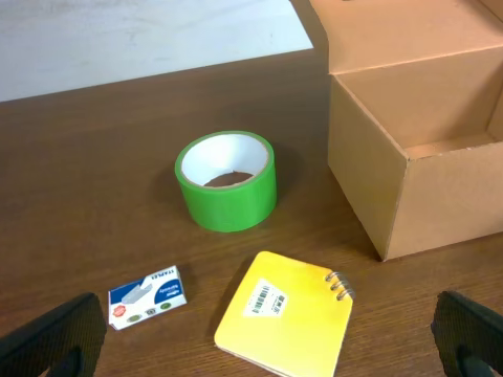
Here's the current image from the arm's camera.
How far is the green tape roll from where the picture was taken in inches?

~11.2 inches

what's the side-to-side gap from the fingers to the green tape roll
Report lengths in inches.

left 1.4 inches

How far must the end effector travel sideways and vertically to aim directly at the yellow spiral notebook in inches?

right 0.3 inches, then down 4.2 inches

